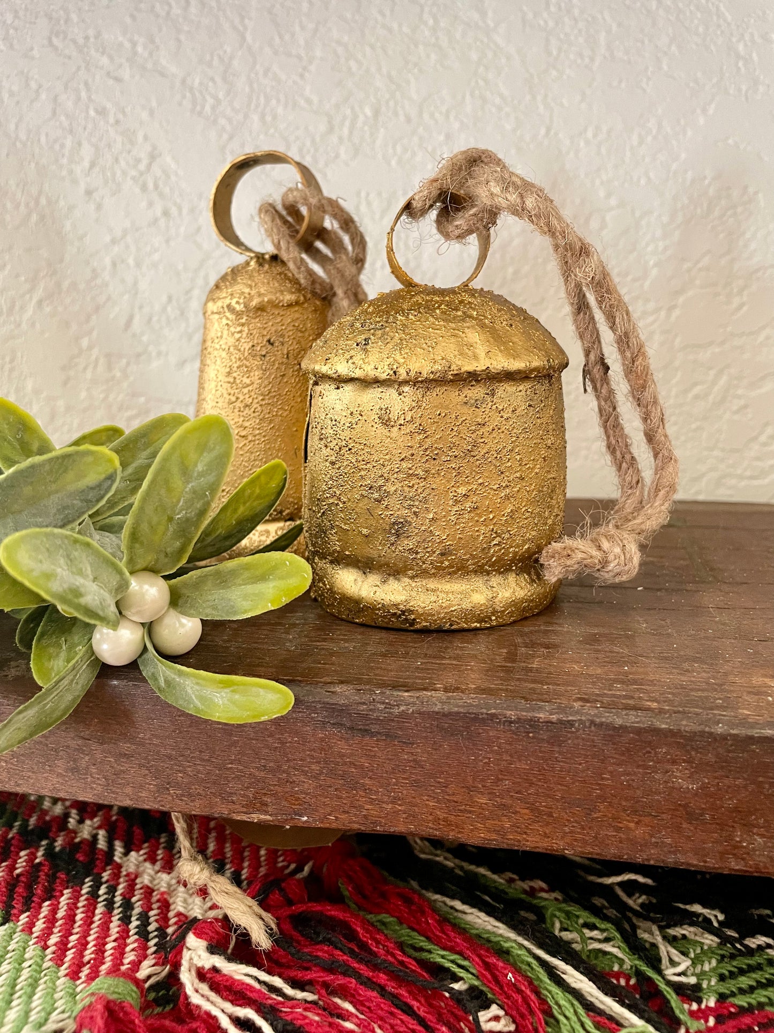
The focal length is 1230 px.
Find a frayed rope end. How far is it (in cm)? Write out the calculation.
Pixel: (222, 890)
Edge pixels: (172, 813), (270, 948)
Size in pixels = √((270 − 172)² + (948 − 813)²) = 167 px
True size ≈ 4.0 cm
Distance = focal length × true size / size in pixels = 1230 × 4.0 / 167 = 29.5 cm
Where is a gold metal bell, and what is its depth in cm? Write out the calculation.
Pixel: (433, 456)
Edge pixels: (405, 206), (426, 627)
Size in pixels = √((426 − 405)² + (627 − 206)²) = 422 px
True size ≈ 10.4 cm
Distance = focal length × true size / size in pixels = 1230 × 10.4 / 422 = 30.3 cm
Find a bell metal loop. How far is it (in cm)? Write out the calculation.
Pixel: (228, 194)
Edge pixels: (210, 201), (321, 195)
Size in pixels = √((321 − 210)² + (201 − 195)²) = 111 px
True size ≈ 3.2 cm
Distance = focal length × true size / size in pixels = 1230 × 3.2 / 111 = 35.5 cm
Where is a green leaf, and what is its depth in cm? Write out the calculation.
Pixel: (179, 496)
Edge pixels: (133, 572), (218, 417)
Size in pixels = √((218 − 133)² + (572 − 417)²) = 177 px
True size ≈ 3.8 cm
Distance = focal length × true size / size in pixels = 1230 × 3.8 / 177 = 26.4 cm
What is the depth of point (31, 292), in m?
0.458
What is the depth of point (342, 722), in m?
0.275
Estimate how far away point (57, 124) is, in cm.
44.4
